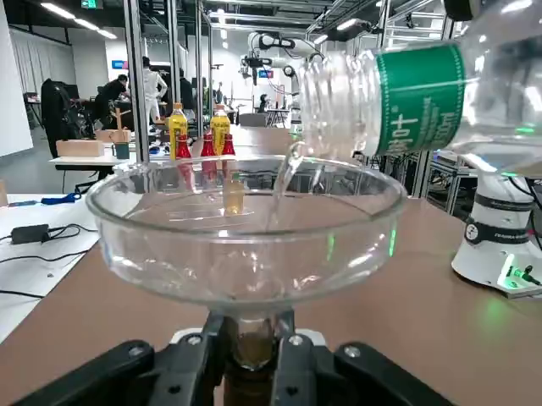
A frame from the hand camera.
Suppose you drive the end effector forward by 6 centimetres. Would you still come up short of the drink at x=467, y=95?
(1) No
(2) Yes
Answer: 1
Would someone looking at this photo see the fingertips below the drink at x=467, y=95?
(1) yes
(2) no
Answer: 1
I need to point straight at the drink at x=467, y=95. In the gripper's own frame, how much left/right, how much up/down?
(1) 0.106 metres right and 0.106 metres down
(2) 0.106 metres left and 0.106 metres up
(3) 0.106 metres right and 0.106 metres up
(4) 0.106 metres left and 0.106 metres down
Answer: 3
